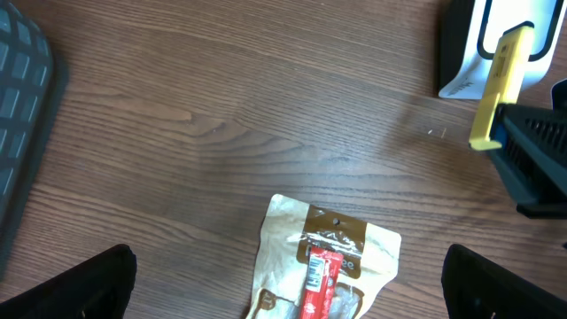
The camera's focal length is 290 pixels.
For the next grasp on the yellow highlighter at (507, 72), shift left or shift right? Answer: The yellow highlighter at (507, 72)? right.
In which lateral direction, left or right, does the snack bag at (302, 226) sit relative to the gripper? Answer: right
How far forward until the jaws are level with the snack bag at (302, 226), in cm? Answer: That'd be 18.3 centimeters.
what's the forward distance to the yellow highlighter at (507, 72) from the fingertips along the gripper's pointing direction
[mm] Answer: Around 155 millimeters to go.
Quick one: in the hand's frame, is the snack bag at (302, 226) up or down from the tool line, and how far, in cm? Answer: For the arm to point straight at the snack bag at (302, 226), its up/down shift in the tool frame is 13.3 centimeters down.
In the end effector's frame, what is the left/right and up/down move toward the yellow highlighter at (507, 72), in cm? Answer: Move the gripper 17.0 centimeters to the right and 3.7 centimeters up.
